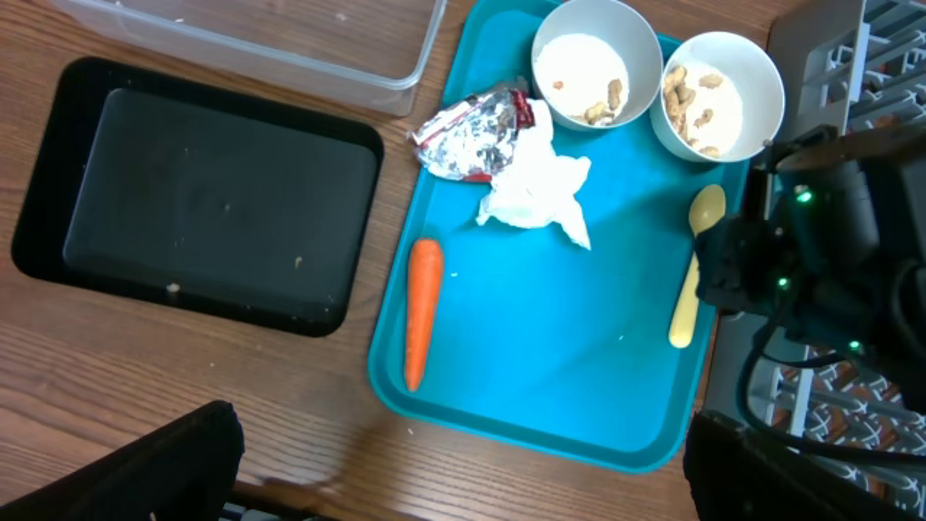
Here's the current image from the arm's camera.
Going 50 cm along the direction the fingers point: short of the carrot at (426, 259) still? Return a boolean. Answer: false
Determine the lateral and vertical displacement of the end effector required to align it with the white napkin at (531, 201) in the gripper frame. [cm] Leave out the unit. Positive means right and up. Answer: (+5.9, -6.3)
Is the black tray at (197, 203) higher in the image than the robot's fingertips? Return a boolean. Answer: true
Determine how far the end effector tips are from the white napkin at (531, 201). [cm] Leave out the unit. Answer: 33.6
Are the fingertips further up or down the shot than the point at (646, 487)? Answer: up
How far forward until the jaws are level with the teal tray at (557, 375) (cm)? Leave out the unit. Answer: 27.9
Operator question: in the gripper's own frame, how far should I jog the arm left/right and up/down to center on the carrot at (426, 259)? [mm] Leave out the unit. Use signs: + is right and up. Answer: (-33, -106)
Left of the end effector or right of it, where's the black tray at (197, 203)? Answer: left
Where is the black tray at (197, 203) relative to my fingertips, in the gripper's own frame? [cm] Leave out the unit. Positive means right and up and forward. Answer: (-23.9, -6.5, +32.8)
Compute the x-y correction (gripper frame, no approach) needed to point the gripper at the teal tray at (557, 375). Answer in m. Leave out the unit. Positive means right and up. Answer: (+0.088, -0.217)
